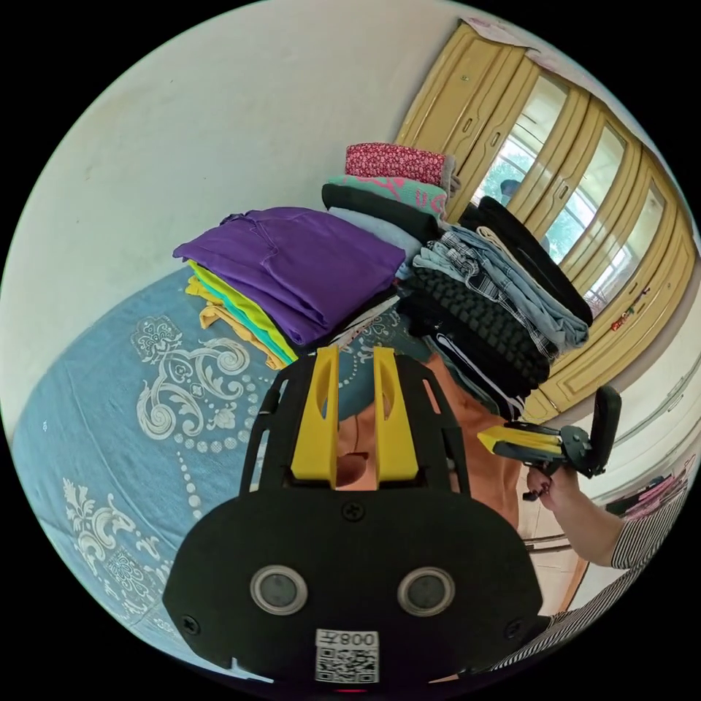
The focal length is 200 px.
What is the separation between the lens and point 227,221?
40.1cm

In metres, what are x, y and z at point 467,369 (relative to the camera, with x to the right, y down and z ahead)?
(0.346, 0.034, 0.573)

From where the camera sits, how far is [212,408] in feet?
1.147

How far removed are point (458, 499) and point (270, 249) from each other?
43.7 cm

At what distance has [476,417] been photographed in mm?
454

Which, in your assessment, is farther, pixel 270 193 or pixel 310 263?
pixel 270 193

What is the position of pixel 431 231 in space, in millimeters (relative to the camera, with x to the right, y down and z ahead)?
(256, -417, 582)

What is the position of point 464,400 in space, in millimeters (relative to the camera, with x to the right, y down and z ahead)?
(292, 112, 491)

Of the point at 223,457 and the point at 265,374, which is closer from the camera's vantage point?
the point at 223,457

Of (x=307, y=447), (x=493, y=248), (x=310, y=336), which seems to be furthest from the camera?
(x=493, y=248)

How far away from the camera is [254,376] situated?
0.419 m

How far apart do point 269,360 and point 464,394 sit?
1.630 ft

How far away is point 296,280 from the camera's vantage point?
30.5 centimetres

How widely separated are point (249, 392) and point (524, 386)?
0.689 m

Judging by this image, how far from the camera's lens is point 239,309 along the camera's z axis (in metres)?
0.390

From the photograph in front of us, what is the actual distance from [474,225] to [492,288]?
0.566 feet

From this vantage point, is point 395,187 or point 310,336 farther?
point 395,187

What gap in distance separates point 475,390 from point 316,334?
0.537m

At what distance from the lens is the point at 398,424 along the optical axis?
0.257 ft

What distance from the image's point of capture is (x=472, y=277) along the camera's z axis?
0.448 m

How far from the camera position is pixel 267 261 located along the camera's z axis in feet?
1.041

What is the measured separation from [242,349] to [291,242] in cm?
26.2

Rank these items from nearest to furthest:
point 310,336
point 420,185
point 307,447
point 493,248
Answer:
1. point 307,447
2. point 310,336
3. point 493,248
4. point 420,185
